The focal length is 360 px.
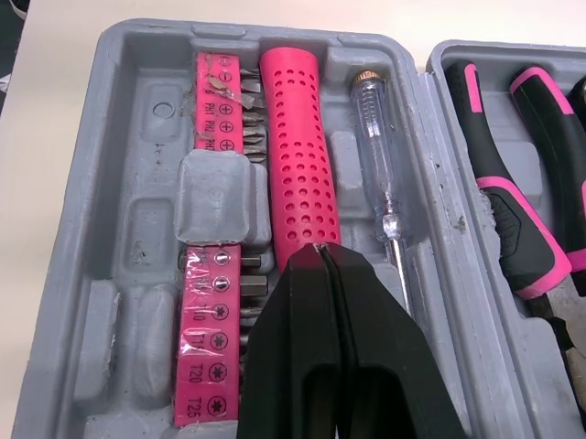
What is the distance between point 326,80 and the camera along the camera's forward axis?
144mm

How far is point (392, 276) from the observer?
10.7 centimetres

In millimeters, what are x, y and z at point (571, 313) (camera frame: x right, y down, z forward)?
(86, 28, 110)

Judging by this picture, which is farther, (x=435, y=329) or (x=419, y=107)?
(x=419, y=107)

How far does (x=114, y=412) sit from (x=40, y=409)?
0.016m

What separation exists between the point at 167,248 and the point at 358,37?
0.108 metres

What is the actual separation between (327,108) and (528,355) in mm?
109

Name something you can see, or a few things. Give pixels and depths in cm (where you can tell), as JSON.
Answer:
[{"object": "perforated handle", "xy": [298, 155], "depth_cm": 11.9}, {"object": "clear tester screwdriver", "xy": [377, 145]}]

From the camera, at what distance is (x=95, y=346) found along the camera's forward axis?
9.0cm

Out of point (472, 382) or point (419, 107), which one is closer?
point (472, 382)

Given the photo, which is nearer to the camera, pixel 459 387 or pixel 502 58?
pixel 459 387

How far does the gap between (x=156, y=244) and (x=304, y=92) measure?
0.243ft

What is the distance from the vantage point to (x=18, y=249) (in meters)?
0.114

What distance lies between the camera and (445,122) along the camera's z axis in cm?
13.3

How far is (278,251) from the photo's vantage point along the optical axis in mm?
108

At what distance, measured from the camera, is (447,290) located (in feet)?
0.347

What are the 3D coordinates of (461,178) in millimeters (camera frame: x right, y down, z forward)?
(58, -15, 123)

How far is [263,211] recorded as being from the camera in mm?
112
